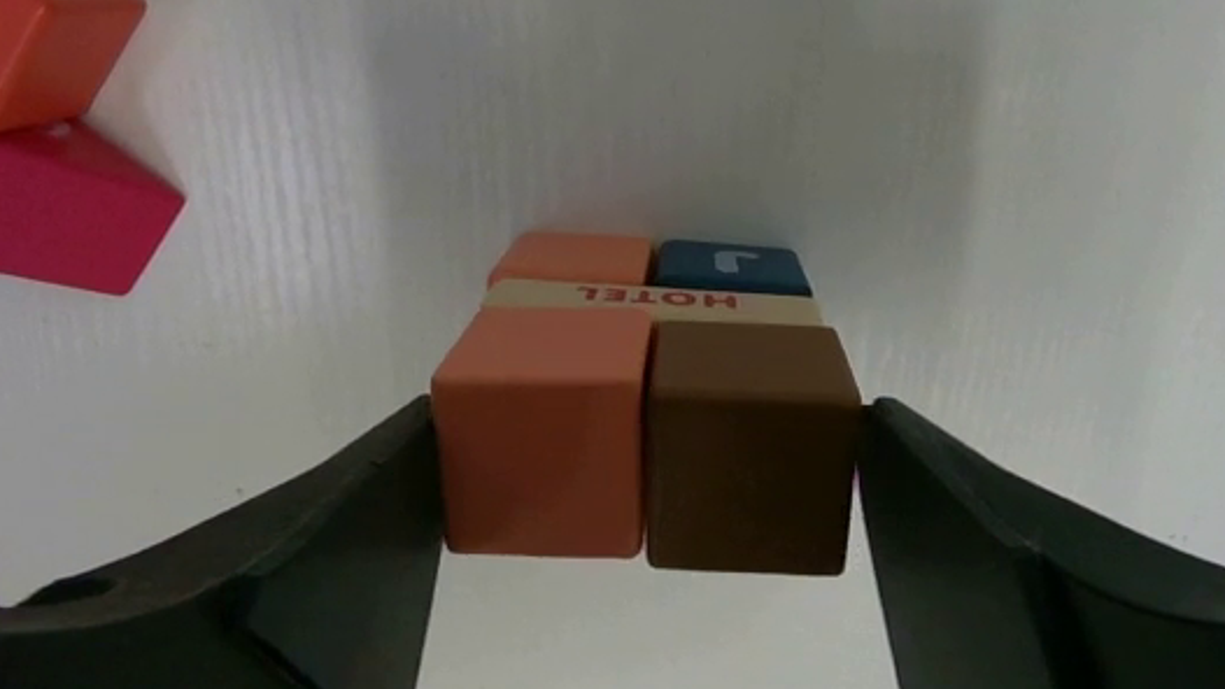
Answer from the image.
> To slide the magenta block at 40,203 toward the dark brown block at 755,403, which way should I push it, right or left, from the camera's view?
right
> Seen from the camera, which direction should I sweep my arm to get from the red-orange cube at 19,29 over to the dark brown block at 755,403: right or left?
right
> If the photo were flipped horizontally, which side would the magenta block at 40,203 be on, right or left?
right
